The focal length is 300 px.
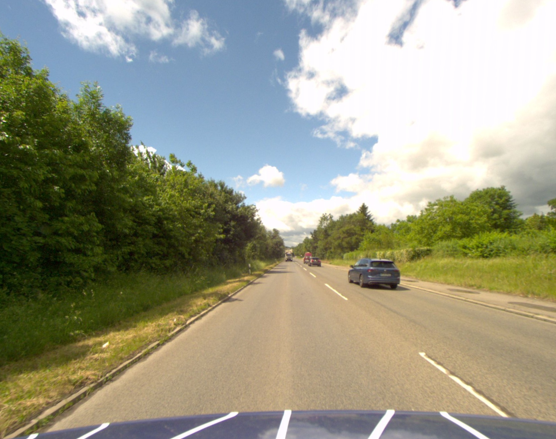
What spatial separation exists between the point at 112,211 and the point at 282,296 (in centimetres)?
744

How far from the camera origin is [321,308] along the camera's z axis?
9137 millimetres

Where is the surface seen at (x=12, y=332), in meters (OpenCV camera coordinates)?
(-5.24, 2.24, 5.96)

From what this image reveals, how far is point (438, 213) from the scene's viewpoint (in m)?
35.9

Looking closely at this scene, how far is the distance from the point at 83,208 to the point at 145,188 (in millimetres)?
6682

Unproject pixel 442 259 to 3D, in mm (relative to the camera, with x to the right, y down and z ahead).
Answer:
(14428, 3567, 25854)

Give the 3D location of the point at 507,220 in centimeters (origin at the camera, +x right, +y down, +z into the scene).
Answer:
(4383, 37, 5688)

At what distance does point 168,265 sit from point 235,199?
53.5 ft

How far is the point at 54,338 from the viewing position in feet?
18.3

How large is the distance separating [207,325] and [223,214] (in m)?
18.7

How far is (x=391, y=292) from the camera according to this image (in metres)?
13.4

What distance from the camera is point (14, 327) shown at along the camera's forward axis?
20.7ft

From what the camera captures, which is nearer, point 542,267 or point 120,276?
point 120,276

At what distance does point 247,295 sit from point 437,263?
18.4 meters

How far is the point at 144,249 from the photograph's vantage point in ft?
47.3

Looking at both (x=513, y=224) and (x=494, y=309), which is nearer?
(x=494, y=309)

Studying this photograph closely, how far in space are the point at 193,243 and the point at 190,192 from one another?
388 cm

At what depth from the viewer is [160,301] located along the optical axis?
10.2 m

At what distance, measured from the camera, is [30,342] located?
16.8 feet

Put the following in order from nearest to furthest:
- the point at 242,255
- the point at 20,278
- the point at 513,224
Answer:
the point at 20,278 → the point at 242,255 → the point at 513,224

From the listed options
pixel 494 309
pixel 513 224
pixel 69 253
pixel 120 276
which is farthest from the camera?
pixel 513 224

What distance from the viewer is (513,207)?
58.4m

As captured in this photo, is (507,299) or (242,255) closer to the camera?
(507,299)
